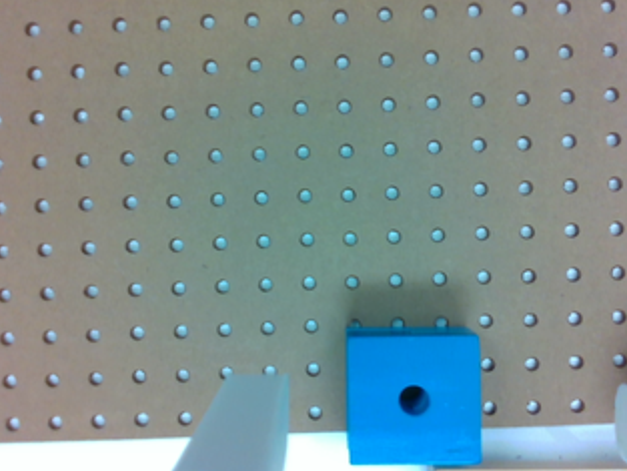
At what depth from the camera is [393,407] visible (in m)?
0.32

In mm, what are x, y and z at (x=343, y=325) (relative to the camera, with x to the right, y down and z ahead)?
(17, 51, 349)

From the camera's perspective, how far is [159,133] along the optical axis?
1.136 ft

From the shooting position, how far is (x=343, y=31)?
344 mm

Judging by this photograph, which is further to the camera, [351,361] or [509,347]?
[509,347]

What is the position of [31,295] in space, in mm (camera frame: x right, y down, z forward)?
(-159, 34, 350)

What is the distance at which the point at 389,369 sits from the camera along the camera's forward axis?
1.045 ft

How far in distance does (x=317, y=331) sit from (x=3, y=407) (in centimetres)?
18.3

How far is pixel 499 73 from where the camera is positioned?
1.127 feet

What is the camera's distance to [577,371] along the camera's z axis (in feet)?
1.14

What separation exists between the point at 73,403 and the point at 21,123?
6.31 inches

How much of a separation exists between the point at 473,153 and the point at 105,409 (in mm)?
254

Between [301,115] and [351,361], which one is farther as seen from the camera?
[301,115]

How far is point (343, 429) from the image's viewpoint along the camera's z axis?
0.35 meters

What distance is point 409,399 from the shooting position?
1.109 ft

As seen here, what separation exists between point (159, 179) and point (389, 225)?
0.435ft

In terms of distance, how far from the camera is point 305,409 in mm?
351

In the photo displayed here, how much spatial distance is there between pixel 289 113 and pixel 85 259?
5.57 inches

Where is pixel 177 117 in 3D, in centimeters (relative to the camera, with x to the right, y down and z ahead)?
(-7.6, -6.6, 34.6)

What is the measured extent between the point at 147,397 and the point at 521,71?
0.28m

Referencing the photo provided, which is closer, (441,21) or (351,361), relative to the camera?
(351,361)
